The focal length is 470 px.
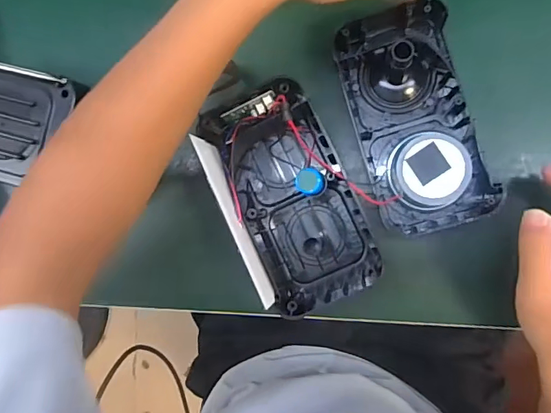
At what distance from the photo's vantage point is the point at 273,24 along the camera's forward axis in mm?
402

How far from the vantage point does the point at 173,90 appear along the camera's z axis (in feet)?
0.900

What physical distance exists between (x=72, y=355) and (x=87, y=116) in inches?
5.31

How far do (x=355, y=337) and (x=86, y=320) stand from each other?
85.2 cm

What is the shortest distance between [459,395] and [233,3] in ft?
1.641

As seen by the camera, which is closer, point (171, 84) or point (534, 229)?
point (171, 84)

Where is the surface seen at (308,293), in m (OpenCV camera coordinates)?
(0.029, 0.075, 0.402)

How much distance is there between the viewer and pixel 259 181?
1.364ft

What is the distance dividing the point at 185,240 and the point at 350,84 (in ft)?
0.706

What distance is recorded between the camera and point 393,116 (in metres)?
0.395

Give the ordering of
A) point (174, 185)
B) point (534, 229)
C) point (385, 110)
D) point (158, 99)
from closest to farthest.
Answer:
point (158, 99), point (534, 229), point (385, 110), point (174, 185)

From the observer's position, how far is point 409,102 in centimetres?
39.1

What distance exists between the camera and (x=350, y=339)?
573mm

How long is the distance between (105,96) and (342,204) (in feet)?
0.688

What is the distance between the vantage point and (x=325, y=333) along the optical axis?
0.583m

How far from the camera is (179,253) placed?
45.3 centimetres

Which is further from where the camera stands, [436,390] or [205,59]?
[436,390]

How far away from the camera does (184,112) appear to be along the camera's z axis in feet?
0.956

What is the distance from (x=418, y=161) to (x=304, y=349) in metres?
0.321

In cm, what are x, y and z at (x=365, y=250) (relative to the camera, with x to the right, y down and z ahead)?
(7.6, 3.7, 39.3)

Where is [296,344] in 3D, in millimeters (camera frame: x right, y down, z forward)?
(27, 174, 591)

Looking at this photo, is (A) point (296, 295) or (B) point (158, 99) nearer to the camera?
(B) point (158, 99)

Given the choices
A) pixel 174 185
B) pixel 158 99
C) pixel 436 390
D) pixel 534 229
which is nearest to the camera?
pixel 158 99
